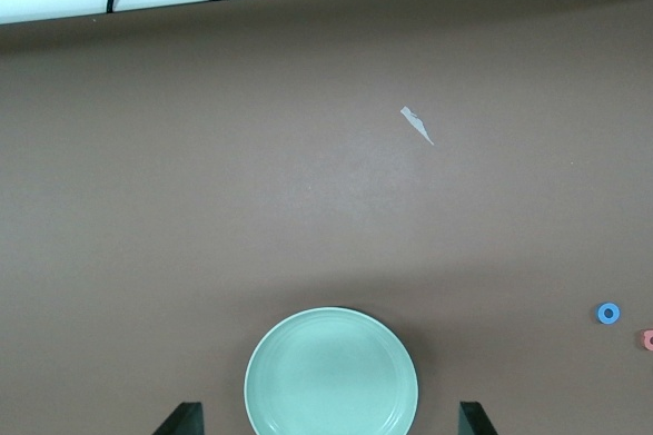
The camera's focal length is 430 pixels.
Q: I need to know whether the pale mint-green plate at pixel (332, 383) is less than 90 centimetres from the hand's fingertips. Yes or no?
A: Yes
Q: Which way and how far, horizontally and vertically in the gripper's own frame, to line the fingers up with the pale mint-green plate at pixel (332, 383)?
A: 2.3 centimetres left, then 12.8 centimetres down
